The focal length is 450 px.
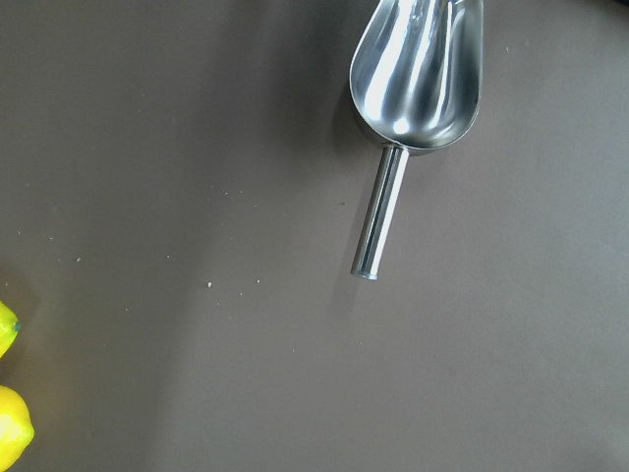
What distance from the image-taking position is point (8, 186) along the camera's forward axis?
1.083 feet

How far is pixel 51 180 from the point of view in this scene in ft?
1.09

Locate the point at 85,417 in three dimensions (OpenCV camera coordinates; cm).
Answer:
(-17.4, 13.8, 34.2)

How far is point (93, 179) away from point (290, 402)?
0.23 metres

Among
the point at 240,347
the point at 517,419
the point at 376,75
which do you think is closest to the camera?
the point at 376,75

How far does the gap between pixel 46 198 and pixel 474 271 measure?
33.3cm

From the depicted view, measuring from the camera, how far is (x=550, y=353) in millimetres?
379

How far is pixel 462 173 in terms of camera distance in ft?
1.20

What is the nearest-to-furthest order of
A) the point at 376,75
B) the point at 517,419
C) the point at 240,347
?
1. the point at 376,75
2. the point at 240,347
3. the point at 517,419

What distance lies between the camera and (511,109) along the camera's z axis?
36.8cm

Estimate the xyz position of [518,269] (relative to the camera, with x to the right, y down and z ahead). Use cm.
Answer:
(16.7, 2.9, 37.4)

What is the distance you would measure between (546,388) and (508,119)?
22.6cm

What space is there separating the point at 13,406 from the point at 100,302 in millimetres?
85

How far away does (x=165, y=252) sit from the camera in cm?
34.4

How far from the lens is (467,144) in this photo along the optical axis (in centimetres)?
36.5

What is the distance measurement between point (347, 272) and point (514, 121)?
0.18 meters

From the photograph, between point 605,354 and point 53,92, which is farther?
point 605,354

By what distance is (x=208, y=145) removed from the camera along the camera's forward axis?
0.34m

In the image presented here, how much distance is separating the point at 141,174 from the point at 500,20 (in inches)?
12.13

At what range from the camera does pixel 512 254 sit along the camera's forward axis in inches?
14.67

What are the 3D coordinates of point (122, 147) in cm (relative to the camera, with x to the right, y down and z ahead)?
(-14.4, -6.5, 33.8)
